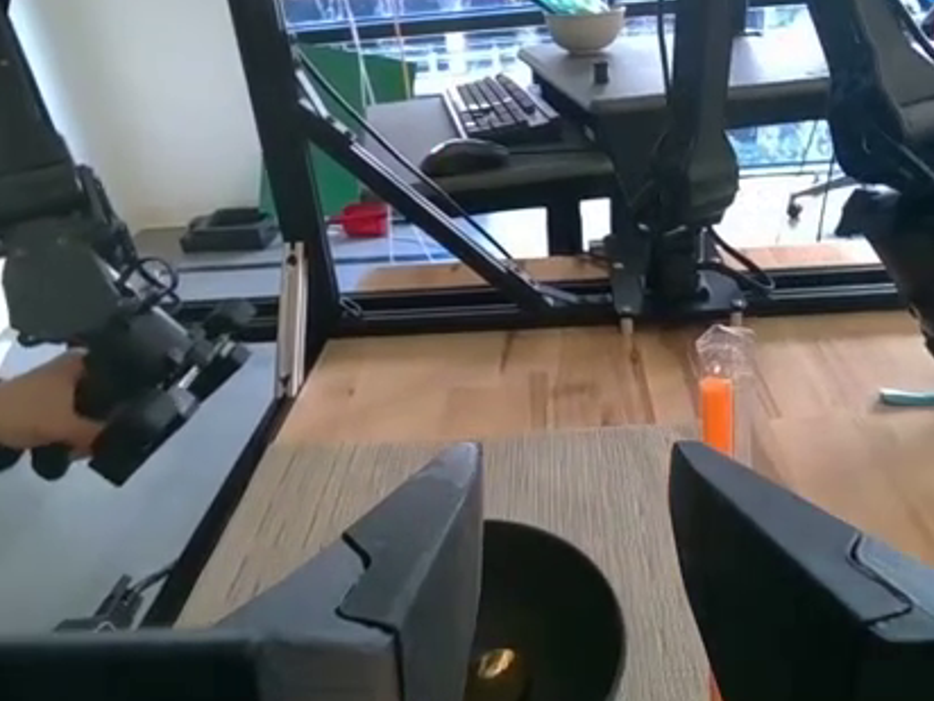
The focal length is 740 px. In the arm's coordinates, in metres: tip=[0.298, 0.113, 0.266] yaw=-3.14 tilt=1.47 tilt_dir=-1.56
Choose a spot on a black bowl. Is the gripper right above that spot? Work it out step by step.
Black bowl: pixel (552, 618)
Going straight down, the gripper lands: below the picture
Gap right in the picture ≈ -0.022 m
Gap up in the picture ≈ 0.190 m
Picture right, in the arm's axes = (cos(yaw), sin(yaw)) = (cos(-3.14), sin(-3.14)) = (-1.000, -0.002)
Picture up, in the arm's axes = (-sin(yaw), cos(yaw)) = (0.002, -1.000)
Move = gap right × picture right + gap up × picture up = -0.022 × (-1.000, -0.002) + 0.190 × (0.002, -1.000) = (0.022, -0.190) m
Target = tip + move = (0.298, 0.113) + (0.022, -0.190) = (0.320, -0.077) m
Length of the move = √(0.022² + (-0.190)²) = 0.191 m
Lined up (within 0.02 m)? 0.191 ≥ 0.02, so no
